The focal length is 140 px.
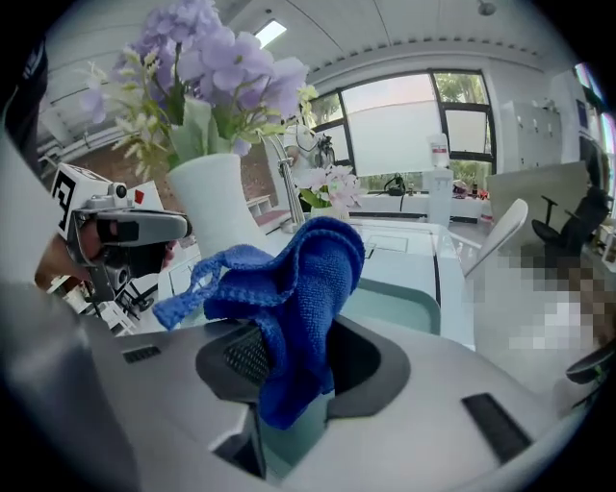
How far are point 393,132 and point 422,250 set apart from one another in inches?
115.13

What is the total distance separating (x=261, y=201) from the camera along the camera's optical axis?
113.73 inches

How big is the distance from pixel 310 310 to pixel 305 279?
0.017 metres

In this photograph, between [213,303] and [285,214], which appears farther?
[285,214]

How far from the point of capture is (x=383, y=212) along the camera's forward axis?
257.2 centimetres

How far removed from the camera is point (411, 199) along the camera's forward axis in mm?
2122

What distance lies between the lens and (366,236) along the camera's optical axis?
382 mm

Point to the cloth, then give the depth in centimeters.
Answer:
[290,285], 7.4 centimeters

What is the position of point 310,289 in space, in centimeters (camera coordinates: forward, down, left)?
(7.4, 2.4, -0.2)

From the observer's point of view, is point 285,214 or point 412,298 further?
point 285,214

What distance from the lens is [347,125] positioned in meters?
2.310

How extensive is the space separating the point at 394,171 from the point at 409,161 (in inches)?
13.18

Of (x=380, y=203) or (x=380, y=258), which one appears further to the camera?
(x=380, y=203)

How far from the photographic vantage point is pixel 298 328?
73 mm

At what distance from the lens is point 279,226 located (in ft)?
1.946

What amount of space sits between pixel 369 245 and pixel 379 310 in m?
0.189

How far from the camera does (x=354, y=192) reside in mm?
382

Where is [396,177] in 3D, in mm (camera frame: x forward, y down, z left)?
(2349, -1248, -1673)

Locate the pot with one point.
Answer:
(217, 209)
